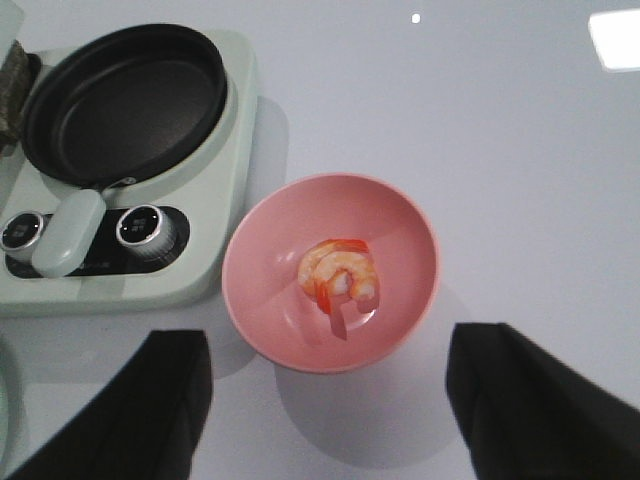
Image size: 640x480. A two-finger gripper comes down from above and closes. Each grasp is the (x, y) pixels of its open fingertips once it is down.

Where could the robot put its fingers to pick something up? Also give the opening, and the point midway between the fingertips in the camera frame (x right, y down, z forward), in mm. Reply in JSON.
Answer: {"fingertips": [[43, 295], [121, 198]], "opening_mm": 78, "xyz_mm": [-154, 11, 327]}

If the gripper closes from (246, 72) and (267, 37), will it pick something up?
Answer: No

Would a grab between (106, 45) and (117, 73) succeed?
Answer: Yes

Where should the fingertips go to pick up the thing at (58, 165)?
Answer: [[173, 68], [209, 34]]

